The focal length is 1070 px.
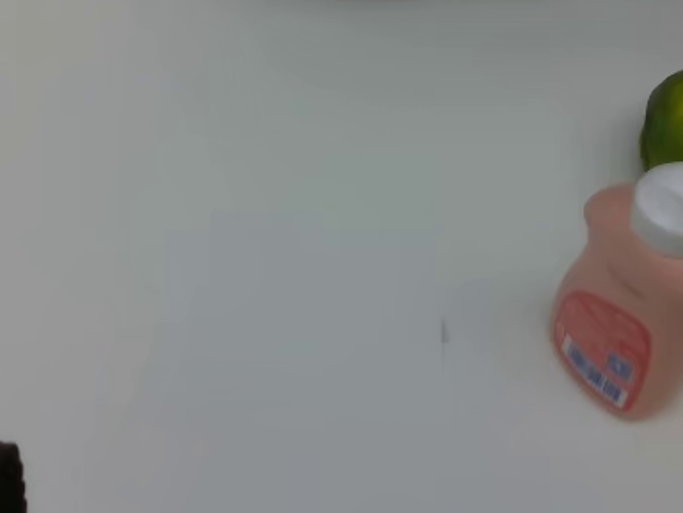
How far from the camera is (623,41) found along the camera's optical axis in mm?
506

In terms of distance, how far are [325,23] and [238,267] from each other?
14.6 cm

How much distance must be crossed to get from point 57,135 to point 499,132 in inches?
7.76

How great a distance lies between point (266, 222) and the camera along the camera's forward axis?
1.474 feet

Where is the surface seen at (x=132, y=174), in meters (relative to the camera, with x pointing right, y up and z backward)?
(-0.091, 0.035, -0.466)

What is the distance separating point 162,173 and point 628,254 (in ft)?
0.70

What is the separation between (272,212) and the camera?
45.3 cm

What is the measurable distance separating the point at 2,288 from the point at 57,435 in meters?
0.07

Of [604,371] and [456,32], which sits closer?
[604,371]

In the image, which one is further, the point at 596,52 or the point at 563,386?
the point at 596,52

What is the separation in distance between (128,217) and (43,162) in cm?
5.1

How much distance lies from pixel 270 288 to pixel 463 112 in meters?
0.12

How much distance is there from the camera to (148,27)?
51.9cm

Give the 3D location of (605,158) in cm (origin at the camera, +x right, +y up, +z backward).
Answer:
(11.4, 4.2, -46.5)

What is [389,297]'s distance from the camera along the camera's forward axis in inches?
16.82

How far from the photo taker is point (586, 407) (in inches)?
15.68

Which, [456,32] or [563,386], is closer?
[563,386]

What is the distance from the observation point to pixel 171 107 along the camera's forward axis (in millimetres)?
489

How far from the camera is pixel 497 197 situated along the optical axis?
0.45 metres

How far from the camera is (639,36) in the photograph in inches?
19.98

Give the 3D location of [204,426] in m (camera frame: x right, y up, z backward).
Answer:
(-0.050, -0.062, -0.397)
